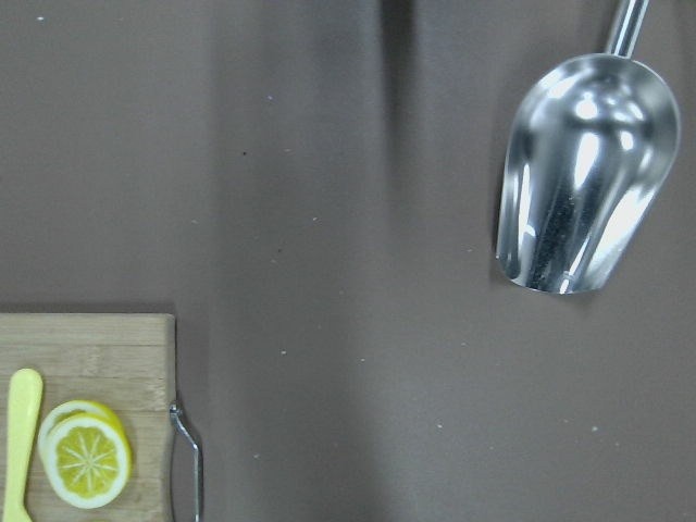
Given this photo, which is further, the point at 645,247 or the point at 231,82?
the point at 231,82

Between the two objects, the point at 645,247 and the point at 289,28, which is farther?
the point at 289,28

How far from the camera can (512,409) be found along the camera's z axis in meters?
0.334

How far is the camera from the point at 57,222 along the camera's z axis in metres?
0.361

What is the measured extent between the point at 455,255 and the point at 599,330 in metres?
0.106

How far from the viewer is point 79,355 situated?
34.4cm

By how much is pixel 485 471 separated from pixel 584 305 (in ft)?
0.421

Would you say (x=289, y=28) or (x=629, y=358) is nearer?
(x=629, y=358)

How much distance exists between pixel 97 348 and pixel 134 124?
159 mm

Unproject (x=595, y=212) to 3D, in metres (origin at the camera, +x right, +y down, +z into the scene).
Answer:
(0.152, -0.029, 0.310)

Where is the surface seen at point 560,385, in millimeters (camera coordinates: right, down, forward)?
(139, 83, 332)

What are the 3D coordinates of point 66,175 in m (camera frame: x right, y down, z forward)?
(-0.203, -0.060, 0.361)

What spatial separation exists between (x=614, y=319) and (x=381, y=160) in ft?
0.613

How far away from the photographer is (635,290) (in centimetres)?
32.9

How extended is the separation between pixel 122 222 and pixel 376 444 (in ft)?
0.773

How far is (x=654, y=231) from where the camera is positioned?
1.080 feet

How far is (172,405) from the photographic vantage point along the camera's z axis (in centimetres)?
34.2

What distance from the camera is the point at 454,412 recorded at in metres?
0.337

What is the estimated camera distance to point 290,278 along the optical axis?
13.67 inches

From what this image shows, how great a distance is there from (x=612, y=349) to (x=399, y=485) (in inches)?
6.59

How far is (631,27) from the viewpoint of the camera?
0.291m
